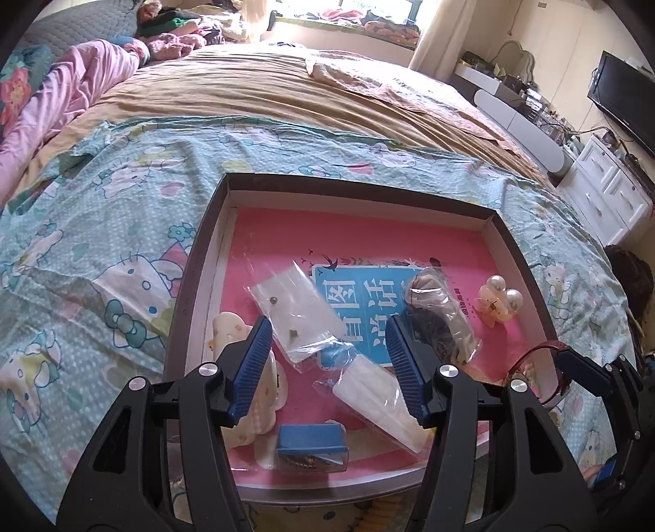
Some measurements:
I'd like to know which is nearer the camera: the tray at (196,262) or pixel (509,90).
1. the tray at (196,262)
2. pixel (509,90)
1

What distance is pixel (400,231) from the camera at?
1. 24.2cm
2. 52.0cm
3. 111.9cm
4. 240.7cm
1

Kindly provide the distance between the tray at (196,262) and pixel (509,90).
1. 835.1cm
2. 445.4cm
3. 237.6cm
3

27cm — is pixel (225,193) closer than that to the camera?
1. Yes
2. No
1

